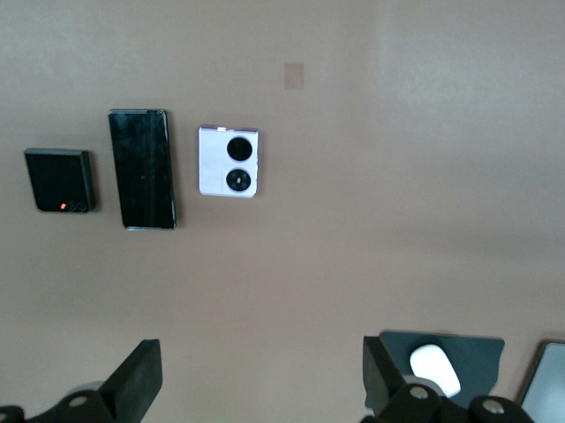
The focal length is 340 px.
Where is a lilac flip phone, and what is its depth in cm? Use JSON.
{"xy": [229, 160], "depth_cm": 43.6}
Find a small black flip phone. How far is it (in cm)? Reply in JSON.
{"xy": [58, 181], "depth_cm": 44.3}
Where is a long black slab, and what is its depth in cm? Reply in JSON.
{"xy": [141, 167], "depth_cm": 44.1}
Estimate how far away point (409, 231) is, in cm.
48.1
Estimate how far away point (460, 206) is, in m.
0.47
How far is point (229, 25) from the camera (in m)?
0.40
